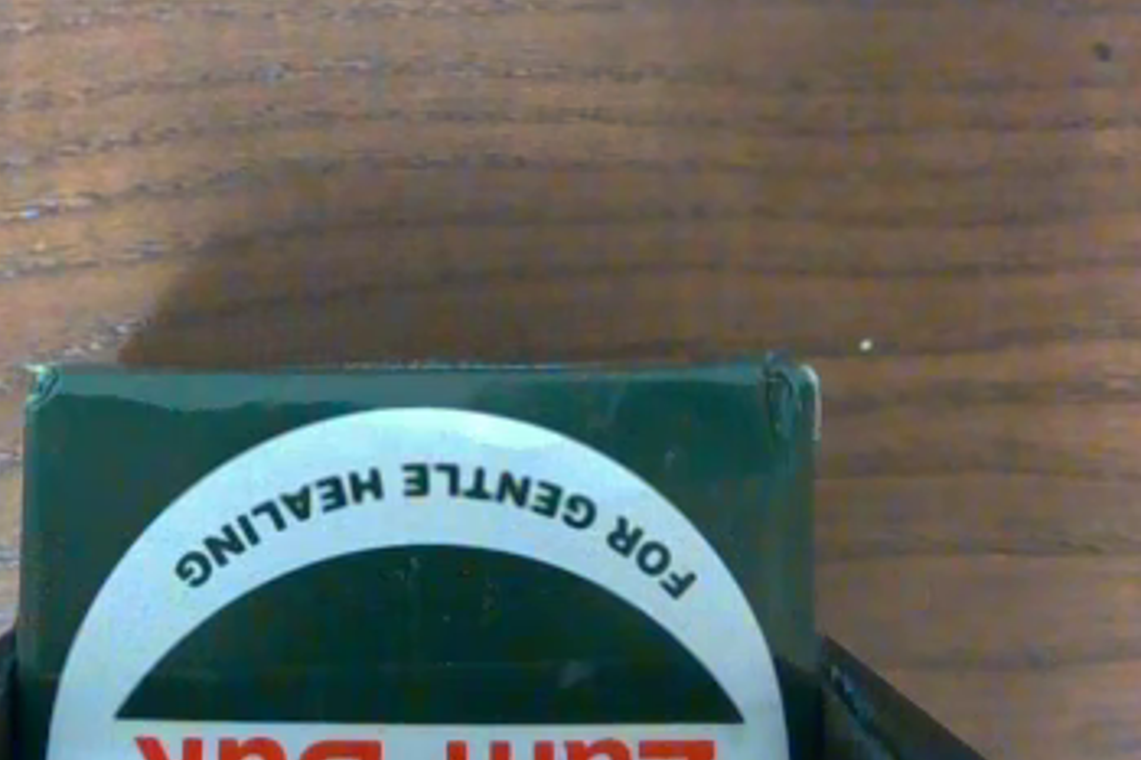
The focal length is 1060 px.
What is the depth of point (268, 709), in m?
0.078
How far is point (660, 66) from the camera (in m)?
0.110
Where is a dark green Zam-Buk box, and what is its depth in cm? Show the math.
Position in the image: (418, 647)
Edge pixels: (17, 640), (816, 640)
Apparent size = 816 − 17 = 799 px
True size ≈ 6.0 cm
Depth = focal length × true size ÷ apparent size = 1060 × 6.0 ÷ 799 = 8.0 cm
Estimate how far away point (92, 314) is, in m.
0.107
